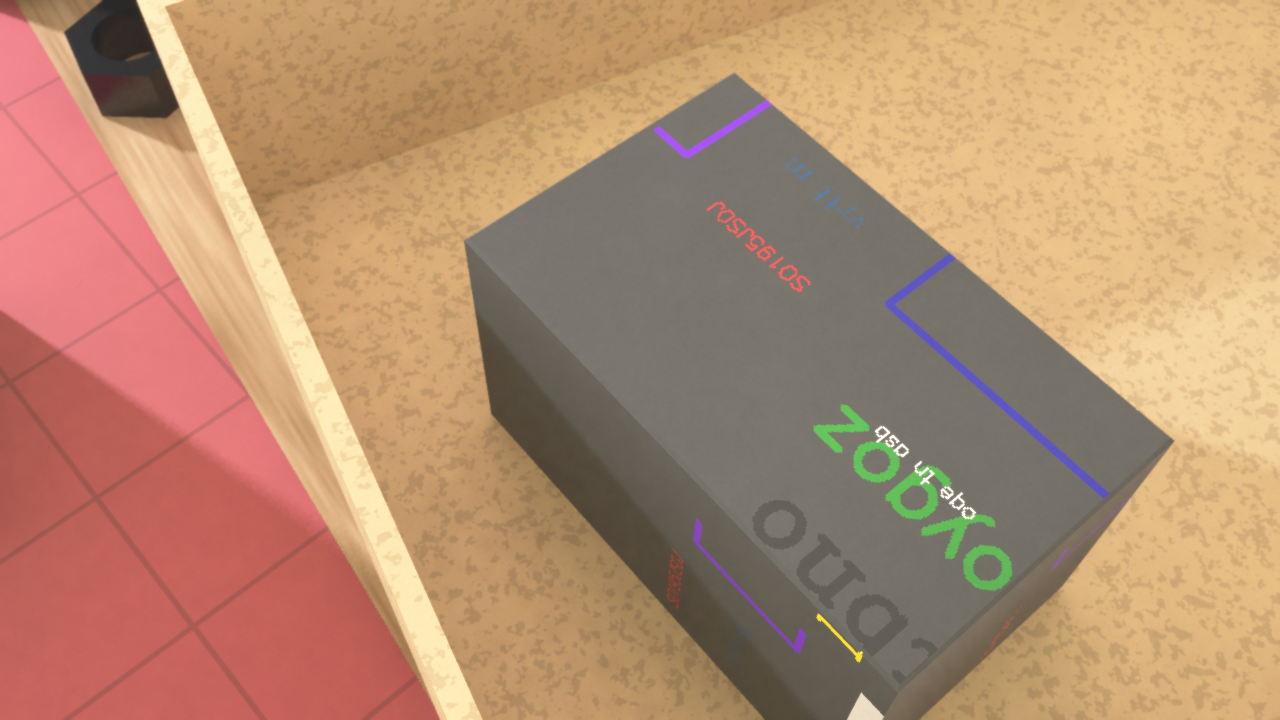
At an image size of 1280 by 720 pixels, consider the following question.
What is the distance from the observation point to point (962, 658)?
24.6 cm

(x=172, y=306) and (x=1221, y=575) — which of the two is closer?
(x=1221, y=575)

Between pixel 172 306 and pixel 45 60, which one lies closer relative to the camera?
pixel 172 306

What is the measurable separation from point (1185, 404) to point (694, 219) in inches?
5.71

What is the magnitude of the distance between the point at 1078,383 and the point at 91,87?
275 mm

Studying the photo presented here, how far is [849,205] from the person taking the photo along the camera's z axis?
0.262m

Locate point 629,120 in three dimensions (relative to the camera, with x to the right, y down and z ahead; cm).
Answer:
(-0.3, -6.8, 36.8)

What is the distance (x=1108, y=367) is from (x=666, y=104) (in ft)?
0.465

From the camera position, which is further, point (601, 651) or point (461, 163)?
point (461, 163)

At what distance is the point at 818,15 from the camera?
0.392 meters

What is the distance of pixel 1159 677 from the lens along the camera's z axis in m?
0.283

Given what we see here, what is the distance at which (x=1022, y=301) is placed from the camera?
1.105 feet

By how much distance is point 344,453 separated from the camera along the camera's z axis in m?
0.228

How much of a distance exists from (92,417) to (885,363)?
0.646 feet

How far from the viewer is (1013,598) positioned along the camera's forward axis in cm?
23.2

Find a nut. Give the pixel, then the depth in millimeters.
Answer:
(115, 79), 356 millimeters

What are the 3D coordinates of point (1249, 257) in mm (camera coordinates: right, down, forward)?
(164, -28, 346)

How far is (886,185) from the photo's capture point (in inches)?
14.05
